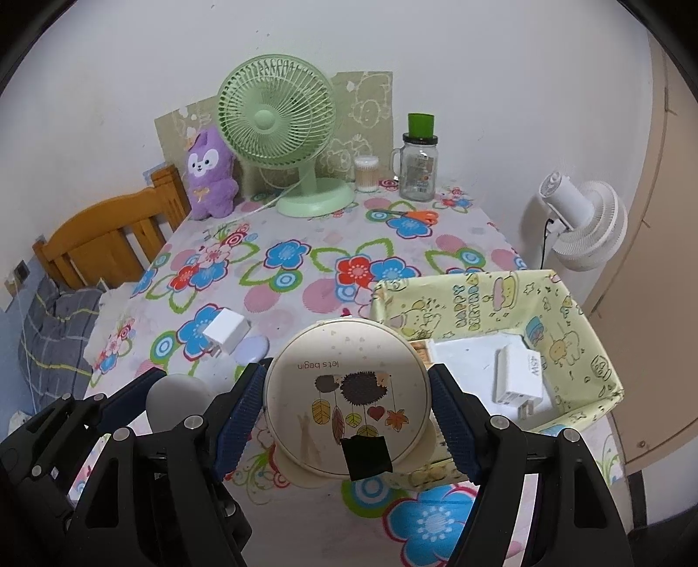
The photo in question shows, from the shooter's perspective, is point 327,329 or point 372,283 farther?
point 372,283

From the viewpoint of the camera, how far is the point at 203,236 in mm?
500

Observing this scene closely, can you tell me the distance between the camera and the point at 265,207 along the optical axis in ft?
1.829

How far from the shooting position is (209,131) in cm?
48.0

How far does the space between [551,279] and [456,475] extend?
214 millimetres

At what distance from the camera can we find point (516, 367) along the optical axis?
0.701 feet

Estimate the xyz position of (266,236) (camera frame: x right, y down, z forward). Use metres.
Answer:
(-0.148, -0.115, 0.470)

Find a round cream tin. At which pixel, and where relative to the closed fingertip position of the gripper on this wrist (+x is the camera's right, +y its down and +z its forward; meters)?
(346, 392), offset (-0.001, 0.003, -0.021)

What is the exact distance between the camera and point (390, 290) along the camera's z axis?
21.8 cm

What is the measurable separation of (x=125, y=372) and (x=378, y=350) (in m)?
0.371

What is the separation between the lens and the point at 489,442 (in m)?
0.065

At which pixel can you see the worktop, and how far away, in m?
(331, 271), 0.381 m

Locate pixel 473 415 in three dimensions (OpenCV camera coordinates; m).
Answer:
(0.042, 0.039, 0.077)

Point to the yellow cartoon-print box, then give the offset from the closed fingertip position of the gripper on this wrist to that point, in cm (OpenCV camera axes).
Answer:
[562, 305], offset (20.6, -3.0, 6.8)

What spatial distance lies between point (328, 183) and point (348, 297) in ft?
1.116

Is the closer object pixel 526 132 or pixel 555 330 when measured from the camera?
pixel 555 330

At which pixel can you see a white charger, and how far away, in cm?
(516, 374), 20.8 cm

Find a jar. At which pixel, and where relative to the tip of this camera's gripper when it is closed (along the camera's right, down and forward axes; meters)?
(418, 168), offset (0.140, -0.294, 0.344)

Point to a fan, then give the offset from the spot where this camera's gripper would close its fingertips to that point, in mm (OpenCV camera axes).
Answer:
[279, 130], offset (-106, -297, 219)

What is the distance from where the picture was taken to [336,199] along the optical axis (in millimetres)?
515

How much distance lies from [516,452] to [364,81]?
2.149 feet

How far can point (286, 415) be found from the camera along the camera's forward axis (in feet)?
0.340

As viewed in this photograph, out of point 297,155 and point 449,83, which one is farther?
point 449,83
